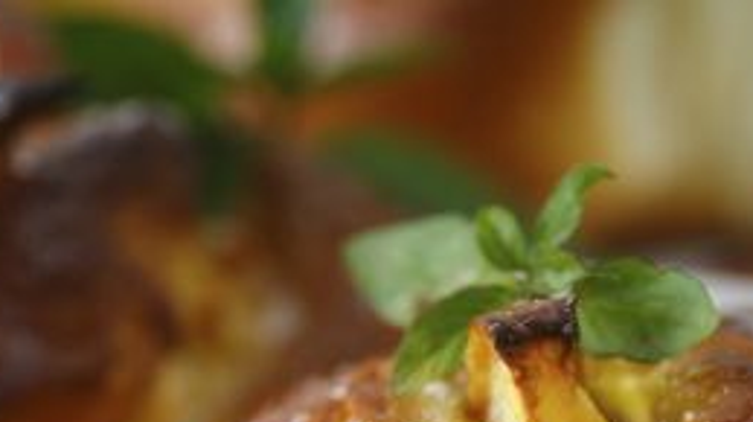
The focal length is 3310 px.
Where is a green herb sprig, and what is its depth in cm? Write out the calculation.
Pixel: (518, 272)
Edge pixels: (350, 272), (710, 295)
Apparent size = √((710 − 350)² + (295 − 272)²) = 361 px
Actual size ≈ 2.9 cm
Depth = focal length × actual size ÷ apparent size = 3310 × 2.9 ÷ 361 = 26.6 cm
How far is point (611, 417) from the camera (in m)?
0.267
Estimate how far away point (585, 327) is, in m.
0.259
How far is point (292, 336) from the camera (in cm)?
34.6
